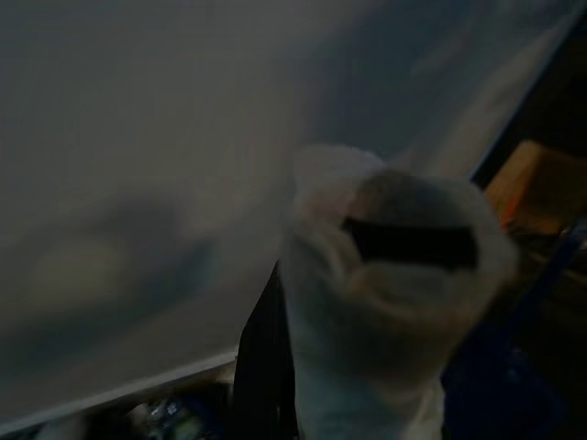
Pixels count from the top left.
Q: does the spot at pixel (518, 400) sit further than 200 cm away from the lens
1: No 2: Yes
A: 1
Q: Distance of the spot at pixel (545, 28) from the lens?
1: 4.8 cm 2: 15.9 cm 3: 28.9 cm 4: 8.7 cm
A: 3
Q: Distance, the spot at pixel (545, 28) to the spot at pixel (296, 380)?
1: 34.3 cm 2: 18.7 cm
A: 1
